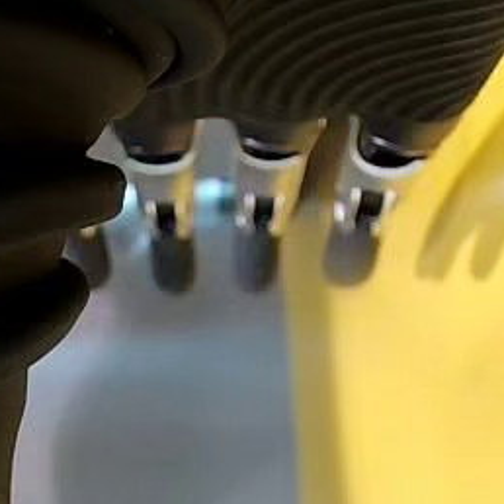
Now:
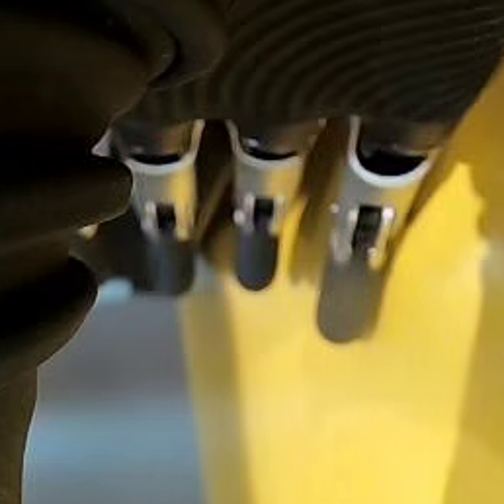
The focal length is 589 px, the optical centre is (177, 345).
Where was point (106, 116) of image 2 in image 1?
on the gripper
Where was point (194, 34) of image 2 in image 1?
on the gripper
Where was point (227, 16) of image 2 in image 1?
on the gripper
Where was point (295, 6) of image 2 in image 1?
on the gripper
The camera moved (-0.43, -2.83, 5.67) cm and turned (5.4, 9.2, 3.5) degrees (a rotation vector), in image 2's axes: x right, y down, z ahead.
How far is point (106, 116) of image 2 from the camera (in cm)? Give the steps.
Same point in image 1: it moves with the camera, so can't triangulate
Depth by eye: about 6.5 cm
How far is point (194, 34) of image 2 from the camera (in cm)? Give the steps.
Same point in image 1: it moves with the camera, so can't triangulate
Depth by eye: about 6.1 cm
